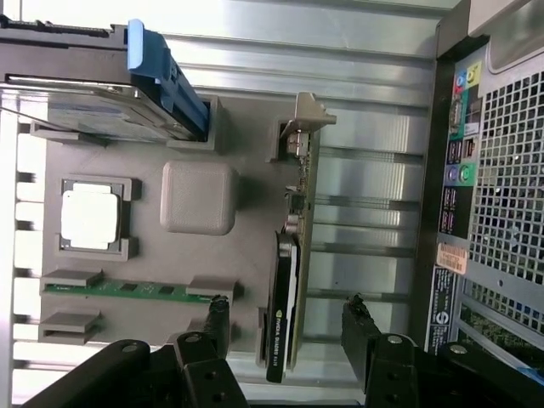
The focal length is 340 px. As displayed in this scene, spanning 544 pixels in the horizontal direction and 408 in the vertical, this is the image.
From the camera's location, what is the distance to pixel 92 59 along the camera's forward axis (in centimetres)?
11.8

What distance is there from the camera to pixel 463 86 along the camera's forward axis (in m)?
0.243

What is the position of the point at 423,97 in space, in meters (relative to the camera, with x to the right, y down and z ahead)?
(0.126, -0.091, 0.274)

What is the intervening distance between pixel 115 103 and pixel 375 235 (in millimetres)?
220

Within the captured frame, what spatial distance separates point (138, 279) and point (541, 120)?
0.291m

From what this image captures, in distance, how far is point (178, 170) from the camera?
0.131 metres

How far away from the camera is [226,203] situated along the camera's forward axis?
0.434ft

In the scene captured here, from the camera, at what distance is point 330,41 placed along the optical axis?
271mm

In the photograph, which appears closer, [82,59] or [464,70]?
[82,59]

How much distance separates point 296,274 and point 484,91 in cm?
17.4

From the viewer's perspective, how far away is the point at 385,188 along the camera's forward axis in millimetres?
279

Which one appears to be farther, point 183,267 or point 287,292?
point 183,267

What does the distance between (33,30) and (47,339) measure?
0.228 metres

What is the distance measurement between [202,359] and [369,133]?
0.232 m

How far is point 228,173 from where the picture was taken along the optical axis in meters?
0.131

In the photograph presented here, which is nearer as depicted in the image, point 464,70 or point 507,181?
point 507,181

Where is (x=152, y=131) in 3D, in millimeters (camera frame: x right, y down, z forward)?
(-73, -47, 205)

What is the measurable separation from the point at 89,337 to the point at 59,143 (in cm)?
15.5

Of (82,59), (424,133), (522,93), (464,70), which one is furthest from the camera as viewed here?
(424,133)

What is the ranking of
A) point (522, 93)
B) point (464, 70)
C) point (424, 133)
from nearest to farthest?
1. point (522, 93)
2. point (464, 70)
3. point (424, 133)

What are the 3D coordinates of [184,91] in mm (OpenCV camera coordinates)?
(-44, -58, 167)

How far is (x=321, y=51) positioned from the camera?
0.271m

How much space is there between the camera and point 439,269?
10.48 inches
